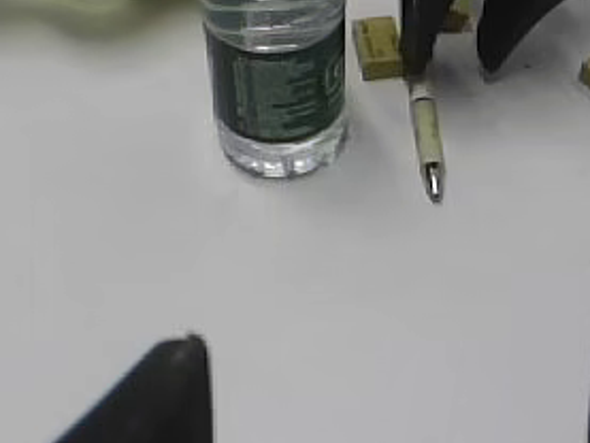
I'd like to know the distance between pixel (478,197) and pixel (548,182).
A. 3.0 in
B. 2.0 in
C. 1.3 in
C
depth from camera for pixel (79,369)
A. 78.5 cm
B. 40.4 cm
B
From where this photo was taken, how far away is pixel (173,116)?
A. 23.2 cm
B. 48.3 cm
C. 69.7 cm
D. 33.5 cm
B
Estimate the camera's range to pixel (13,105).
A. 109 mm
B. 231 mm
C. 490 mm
C
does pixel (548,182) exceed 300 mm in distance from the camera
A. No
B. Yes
B
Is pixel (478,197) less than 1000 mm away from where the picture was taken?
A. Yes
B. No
A
